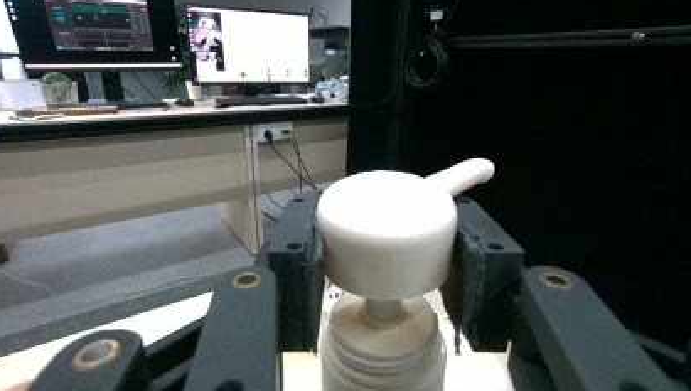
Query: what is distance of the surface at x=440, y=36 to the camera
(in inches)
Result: approximately 49.1 inches
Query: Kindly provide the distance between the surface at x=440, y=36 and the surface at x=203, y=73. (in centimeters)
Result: approximately 114.0 centimeters
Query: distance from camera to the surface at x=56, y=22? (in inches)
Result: approximately 59.0 inches
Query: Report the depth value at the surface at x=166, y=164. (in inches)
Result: approximately 60.2 inches
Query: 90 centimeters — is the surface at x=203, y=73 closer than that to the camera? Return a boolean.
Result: false
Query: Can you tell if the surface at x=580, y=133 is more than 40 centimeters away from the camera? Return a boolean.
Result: true
